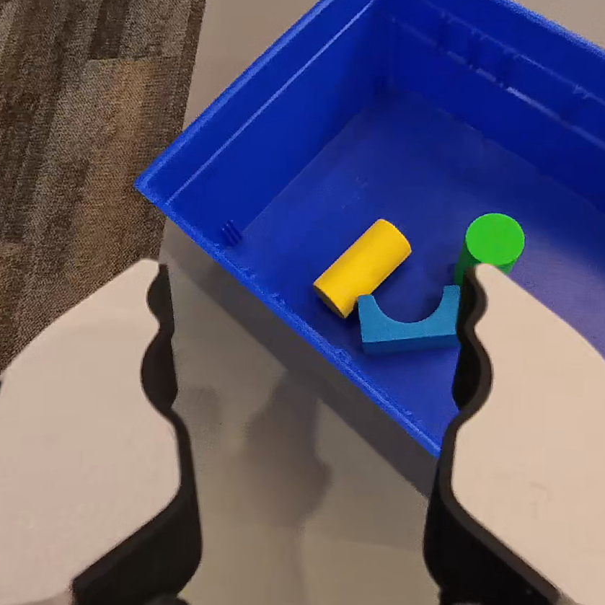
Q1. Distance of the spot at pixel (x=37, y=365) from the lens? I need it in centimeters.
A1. around 9.4 cm

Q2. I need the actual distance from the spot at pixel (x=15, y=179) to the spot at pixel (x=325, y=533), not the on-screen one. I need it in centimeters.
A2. around 133.3 cm

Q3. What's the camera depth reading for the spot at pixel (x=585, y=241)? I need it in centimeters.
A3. around 36.5 cm

